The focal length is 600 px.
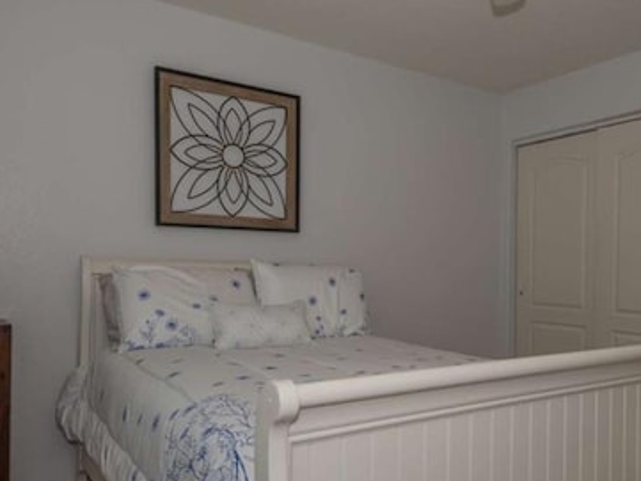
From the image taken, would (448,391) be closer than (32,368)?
Yes

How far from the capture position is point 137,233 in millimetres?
3057

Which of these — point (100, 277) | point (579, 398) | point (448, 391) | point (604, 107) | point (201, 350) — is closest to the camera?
point (448, 391)

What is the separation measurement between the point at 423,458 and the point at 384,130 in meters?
2.78

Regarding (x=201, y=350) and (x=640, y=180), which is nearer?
(x=201, y=350)

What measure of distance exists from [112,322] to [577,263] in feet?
9.03

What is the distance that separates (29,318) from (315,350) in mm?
1286

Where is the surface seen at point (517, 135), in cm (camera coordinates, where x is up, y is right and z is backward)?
(74, 140, -418)

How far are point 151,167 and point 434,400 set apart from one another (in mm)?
2207

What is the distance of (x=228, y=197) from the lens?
3.26m

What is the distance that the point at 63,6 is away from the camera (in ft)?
9.67

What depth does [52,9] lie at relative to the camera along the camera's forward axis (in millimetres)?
2928

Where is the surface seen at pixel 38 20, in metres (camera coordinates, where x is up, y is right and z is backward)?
(0.94, -1.20, -2.90)

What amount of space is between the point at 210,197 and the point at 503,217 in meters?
2.17

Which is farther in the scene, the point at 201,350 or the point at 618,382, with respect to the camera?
the point at 201,350

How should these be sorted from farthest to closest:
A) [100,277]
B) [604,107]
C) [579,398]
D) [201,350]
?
[604,107], [100,277], [201,350], [579,398]

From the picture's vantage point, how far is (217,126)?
10.6ft

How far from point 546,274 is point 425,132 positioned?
126cm

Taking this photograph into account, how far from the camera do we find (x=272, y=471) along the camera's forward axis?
1.07 m

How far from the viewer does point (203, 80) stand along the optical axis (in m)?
3.19

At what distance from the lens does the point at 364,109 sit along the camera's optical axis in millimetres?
3727

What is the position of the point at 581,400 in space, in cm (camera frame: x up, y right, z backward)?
(-44, 71, -154)

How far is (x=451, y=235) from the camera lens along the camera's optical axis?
159 inches
